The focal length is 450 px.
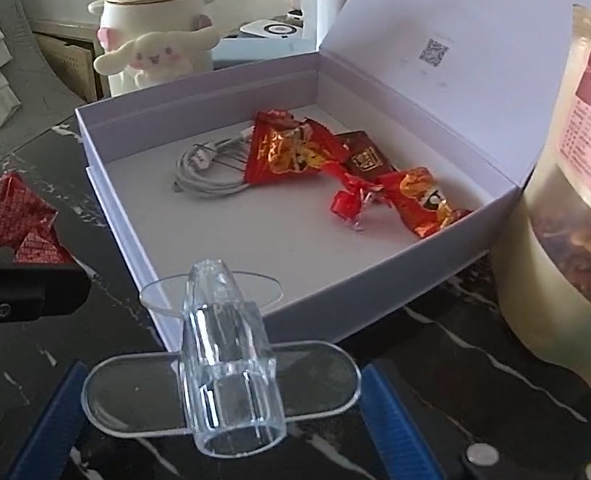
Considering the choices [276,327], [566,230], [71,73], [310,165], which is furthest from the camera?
[71,73]

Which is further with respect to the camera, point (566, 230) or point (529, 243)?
point (529, 243)

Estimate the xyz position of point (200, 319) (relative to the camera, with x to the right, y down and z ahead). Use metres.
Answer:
(-0.025, 0.021, 0.113)

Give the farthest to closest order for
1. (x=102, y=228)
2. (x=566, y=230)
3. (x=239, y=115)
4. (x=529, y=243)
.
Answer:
(x=239, y=115), (x=102, y=228), (x=529, y=243), (x=566, y=230)

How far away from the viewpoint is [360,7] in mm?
351

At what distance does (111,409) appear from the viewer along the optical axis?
10.2 centimetres

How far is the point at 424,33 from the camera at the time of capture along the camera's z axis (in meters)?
0.31

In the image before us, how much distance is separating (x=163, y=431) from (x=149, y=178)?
0.827 ft

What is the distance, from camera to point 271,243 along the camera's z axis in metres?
0.28

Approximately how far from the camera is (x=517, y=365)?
23.6 cm

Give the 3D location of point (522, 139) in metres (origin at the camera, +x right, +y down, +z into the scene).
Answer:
(0.150, -0.064, 0.257)

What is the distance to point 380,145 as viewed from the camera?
35.9 centimetres

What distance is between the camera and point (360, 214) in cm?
29.5

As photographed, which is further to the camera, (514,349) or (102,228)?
(102,228)

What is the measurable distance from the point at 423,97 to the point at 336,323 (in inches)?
7.35

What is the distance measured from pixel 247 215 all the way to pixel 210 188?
3.2 centimetres

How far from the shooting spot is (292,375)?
11.9 centimetres

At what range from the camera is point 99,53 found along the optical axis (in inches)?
34.71

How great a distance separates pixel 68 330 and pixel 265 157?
7.09 inches

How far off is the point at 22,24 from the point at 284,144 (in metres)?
0.87

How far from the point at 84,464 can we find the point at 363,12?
15.16 inches

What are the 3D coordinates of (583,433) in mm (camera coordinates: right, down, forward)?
(175, 110, 204)

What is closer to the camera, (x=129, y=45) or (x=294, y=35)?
(x=129, y=45)
